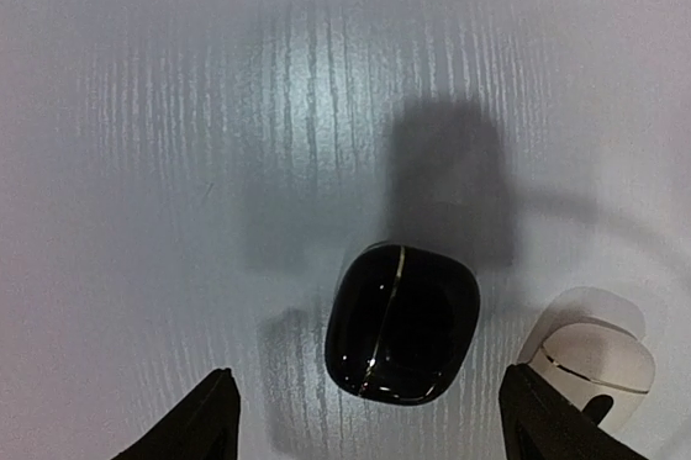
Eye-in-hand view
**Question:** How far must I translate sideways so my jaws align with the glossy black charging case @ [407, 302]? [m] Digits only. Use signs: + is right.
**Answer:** +0.011

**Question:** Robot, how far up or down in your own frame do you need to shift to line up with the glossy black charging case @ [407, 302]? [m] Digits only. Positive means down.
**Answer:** -0.004

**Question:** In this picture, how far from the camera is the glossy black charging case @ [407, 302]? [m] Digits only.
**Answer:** 0.118

